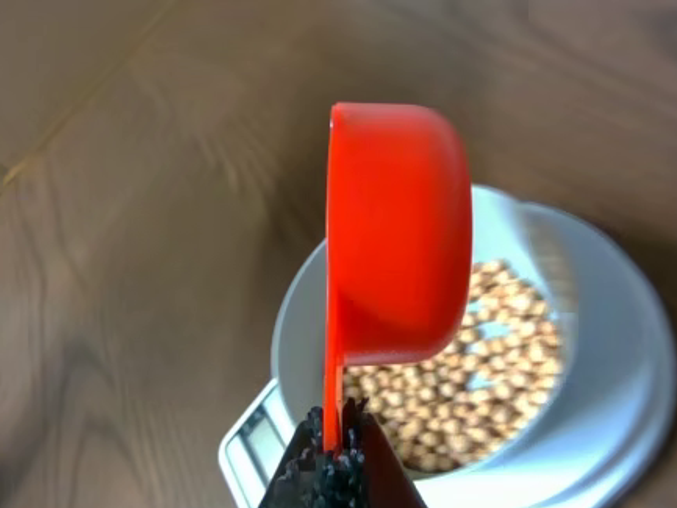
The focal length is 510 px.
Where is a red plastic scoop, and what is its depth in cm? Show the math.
Position in the image: (399, 180)
Opposite edges: (327, 276), (466, 278)
Size in the image = √((466 - 327)² + (278 - 276)²) = 139 px
Physical size ≈ 2.9 cm
Depth = focal length × physical size / size in the image = 510 × 2.9 / 139 = 10.6 cm
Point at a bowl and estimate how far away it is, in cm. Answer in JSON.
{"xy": [510, 239], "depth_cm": 19.5}
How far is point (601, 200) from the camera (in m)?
0.259
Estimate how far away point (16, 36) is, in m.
0.733
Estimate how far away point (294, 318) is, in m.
0.225
